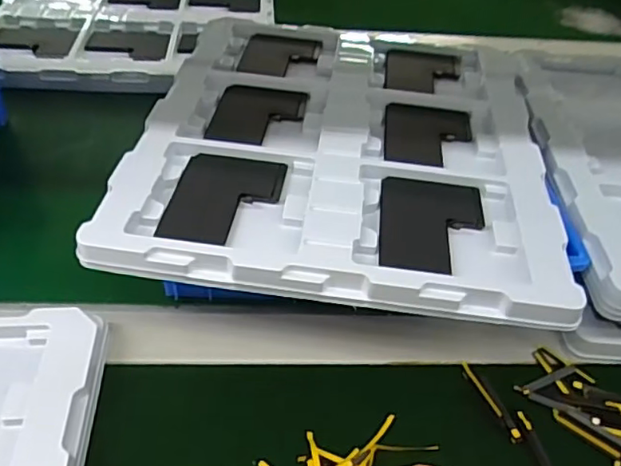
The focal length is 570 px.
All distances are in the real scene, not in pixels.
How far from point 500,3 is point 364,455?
0.750m

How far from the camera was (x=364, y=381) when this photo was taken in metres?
0.351

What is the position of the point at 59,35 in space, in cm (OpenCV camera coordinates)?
(-28.2, -22.2, 63.8)

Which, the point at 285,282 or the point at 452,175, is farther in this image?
the point at 452,175

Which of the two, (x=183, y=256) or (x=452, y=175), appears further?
(x=452, y=175)

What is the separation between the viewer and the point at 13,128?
52.5 centimetres

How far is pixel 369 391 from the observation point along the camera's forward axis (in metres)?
0.345

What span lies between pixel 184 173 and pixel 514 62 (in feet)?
1.132

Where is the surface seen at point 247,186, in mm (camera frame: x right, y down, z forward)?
(-41, -30, 368)

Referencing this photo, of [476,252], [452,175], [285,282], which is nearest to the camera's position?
[285,282]

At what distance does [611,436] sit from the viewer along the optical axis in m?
0.326

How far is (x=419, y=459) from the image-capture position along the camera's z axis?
0.318 m

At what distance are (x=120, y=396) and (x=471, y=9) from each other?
741 mm

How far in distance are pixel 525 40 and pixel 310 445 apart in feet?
2.120

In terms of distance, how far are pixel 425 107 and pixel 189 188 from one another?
0.212 meters

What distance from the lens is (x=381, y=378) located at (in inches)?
13.89

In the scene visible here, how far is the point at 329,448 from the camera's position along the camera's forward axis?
31.3 centimetres

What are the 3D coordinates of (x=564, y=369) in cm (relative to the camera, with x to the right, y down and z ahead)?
(16.3, 8.7, 36.2)

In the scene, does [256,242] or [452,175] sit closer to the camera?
[256,242]

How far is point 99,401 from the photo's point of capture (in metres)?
0.329

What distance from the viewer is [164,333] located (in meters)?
0.367

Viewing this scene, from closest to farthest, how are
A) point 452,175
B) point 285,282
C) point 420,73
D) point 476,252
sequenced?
1. point 285,282
2. point 476,252
3. point 452,175
4. point 420,73

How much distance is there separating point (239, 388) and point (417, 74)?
0.314 metres
